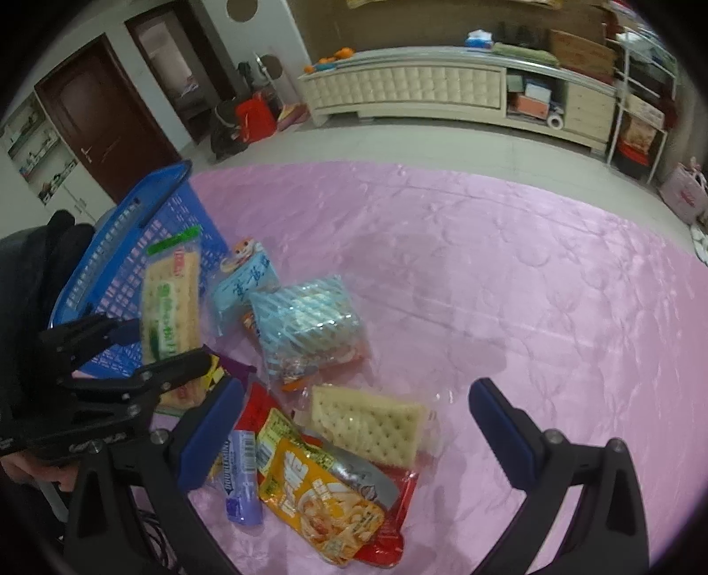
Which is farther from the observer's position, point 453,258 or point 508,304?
point 453,258

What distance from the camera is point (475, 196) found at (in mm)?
276

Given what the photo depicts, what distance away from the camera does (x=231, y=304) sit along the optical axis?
0.228m

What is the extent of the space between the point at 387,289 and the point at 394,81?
1.302 meters

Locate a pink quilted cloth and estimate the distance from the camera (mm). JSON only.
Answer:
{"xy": [509, 274], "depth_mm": 222}

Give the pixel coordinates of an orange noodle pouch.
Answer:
[318,500]

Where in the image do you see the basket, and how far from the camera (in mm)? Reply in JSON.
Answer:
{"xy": [133, 247], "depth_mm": 181}

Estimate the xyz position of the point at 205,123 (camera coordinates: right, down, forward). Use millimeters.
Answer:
(-1862, -2179, 2461)

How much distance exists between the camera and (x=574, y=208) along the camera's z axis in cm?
23.3

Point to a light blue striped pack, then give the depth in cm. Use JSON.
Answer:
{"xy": [305, 327], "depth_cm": 19.2}

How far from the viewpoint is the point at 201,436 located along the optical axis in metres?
0.069

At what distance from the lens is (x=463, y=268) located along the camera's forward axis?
0.781ft

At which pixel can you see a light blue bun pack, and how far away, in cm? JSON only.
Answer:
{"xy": [243, 278], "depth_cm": 23.1}

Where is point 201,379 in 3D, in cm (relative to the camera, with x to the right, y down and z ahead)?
(-9.6, 5.0, 14.4)

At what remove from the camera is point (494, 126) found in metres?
1.012

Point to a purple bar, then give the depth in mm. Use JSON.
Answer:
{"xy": [241, 477], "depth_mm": 165}

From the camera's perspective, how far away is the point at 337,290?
0.212m

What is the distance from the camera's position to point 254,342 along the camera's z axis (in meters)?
0.255

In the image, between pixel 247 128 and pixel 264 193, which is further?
pixel 247 128

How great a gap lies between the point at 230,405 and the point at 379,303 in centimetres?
16.9

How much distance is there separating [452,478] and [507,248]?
0.691 ft

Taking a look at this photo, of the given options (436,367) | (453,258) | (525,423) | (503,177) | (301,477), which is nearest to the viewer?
(525,423)

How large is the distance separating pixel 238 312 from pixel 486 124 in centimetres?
141.4
